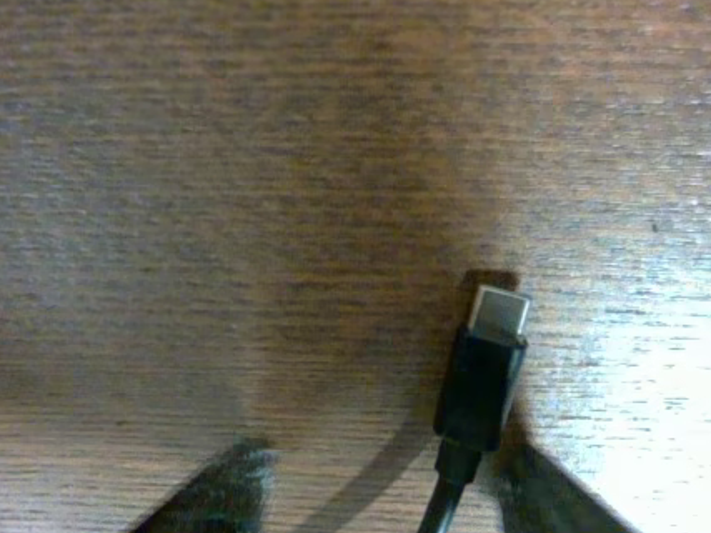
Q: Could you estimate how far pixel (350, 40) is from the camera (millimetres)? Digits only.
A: 73
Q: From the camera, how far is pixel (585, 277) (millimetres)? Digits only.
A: 80
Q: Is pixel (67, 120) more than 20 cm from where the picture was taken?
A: no
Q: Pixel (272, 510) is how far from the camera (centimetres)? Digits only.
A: 10.8
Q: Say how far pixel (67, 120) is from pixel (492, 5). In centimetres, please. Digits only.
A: 6.3
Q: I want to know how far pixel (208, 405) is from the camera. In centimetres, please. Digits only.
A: 10.0
